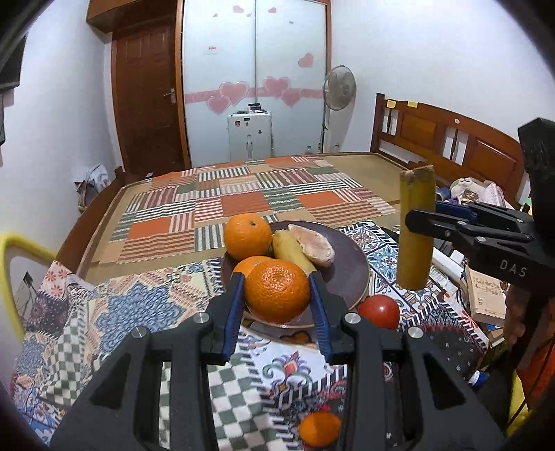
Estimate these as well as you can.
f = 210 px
Distance of the surface at x=268, y=376 relative to the surface at x=103, y=163 in m? No need to be exact. Leave out the unit.
2.6
Does the surface at x=383, y=274 or the surface at x=268, y=376 sit farther from the camera?
surface at x=383, y=274
How far from the surface at x=318, y=125 is the surface at x=383, y=274 in m? No need to be exact. Leave out the unit.
2.2
Please report the distance between the lens and the surface at x=341, y=64. Give it in m. No need to be exact. Leave out the unit.
1.6
Find the depth of the surface at x=103, y=163. Give it in m. No need to be exact. Leave out the unit.
1.7
Checking: how far is the surface at x=318, y=125 from my camera right now in m? No need to be exact. Leave out the unit.
2.1
Has the surface at x=142, y=100 got more than 4 metres of space between it and the camera?
no
Distance of the surface at x=125, y=96 from the lens in m? No need to be exact. Leave out the unit.
1.7
